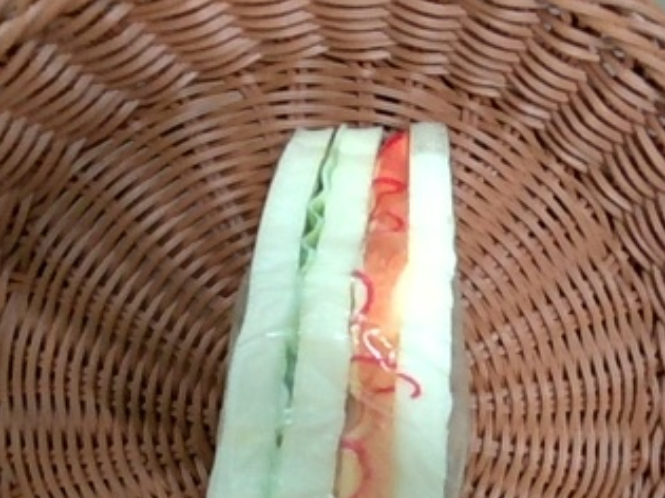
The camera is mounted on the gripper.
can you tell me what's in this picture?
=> a layered sandwich with pale bread, a green leafy filling and an orange filling with red strands sits in a brown woven basket.
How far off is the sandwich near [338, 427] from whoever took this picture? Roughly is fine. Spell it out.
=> seven inches
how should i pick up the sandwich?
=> grip it gently across its outer sides so the layers stay together and don't get squashed.
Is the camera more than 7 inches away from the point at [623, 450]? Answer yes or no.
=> yes
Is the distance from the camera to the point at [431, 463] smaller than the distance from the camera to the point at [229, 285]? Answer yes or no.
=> yes
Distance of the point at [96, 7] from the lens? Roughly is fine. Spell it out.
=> eight inches
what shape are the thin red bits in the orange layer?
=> they're thin and curved, like little loops and arcs.
